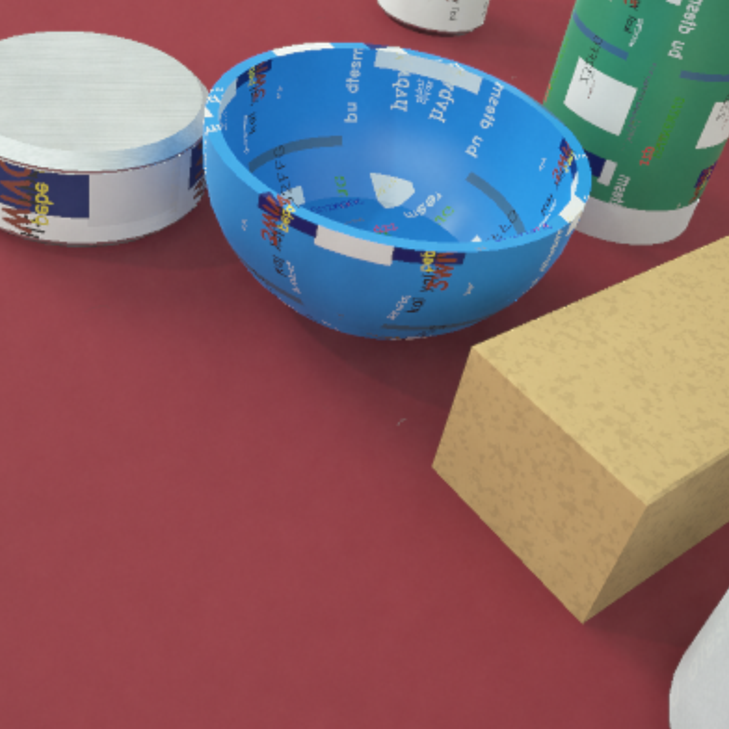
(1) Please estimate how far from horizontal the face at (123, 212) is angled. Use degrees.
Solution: 90
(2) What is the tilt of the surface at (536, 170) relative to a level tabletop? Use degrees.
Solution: 80
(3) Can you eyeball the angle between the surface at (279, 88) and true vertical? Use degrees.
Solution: 6
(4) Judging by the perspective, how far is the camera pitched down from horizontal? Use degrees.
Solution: 42
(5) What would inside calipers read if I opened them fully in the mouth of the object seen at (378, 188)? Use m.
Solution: 0.10
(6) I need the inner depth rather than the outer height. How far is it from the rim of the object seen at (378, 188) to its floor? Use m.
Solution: 0.05
